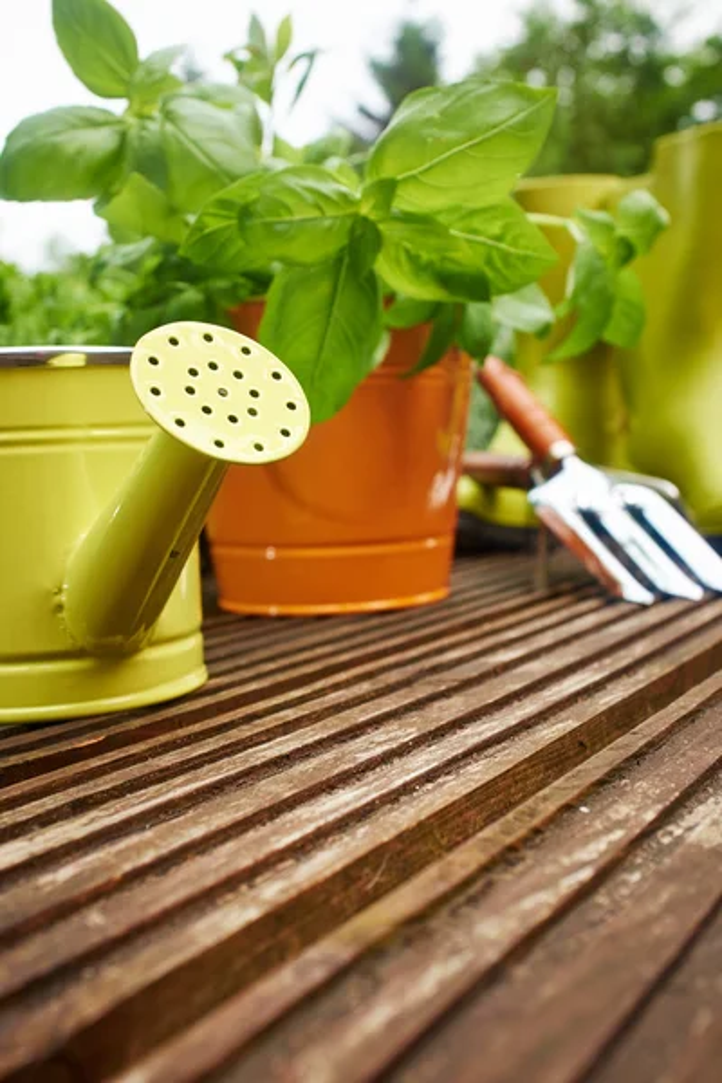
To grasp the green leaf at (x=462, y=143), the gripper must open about 58 mm.
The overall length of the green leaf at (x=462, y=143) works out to 89 mm.
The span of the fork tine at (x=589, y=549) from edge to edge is 16 mm.
